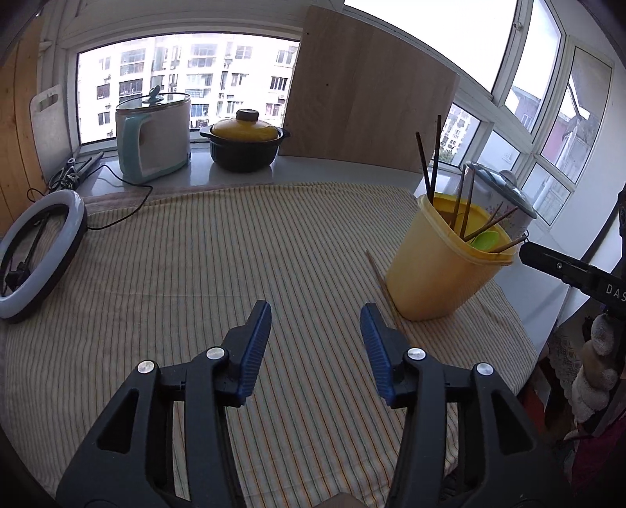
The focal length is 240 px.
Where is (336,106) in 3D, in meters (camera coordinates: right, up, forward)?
(0.059, 0.361, 0.546)

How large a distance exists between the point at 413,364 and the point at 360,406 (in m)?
0.187

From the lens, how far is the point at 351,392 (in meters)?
0.217

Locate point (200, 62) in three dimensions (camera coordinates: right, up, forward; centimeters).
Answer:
(-28.5, 46.6, 42.6)

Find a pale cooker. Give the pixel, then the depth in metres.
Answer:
[155, 137], 0.331 metres

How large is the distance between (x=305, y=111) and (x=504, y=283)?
25.42 inches

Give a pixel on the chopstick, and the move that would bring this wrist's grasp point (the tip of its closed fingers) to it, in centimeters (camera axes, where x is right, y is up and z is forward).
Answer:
[378, 274], offset (9.6, -0.6, 21.7)

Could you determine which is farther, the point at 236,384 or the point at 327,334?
the point at 327,334

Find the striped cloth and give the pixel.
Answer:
(219, 274)

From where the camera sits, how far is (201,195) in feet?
1.258

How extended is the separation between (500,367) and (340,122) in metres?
0.654

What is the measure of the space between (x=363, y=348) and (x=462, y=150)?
1.164 meters

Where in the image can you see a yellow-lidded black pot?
(245,147)

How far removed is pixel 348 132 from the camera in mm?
608

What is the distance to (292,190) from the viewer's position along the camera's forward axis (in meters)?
0.464

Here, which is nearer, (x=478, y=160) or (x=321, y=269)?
(x=321, y=269)

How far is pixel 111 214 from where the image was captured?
28.8 cm

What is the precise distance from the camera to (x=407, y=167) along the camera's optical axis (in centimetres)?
76.6

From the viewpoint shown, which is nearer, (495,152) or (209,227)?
(209,227)

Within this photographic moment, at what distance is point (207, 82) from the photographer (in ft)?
1.561

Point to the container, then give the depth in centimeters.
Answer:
(438, 274), 23.5 centimeters

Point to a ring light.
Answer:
(35, 250)

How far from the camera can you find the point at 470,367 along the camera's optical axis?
0.254 metres
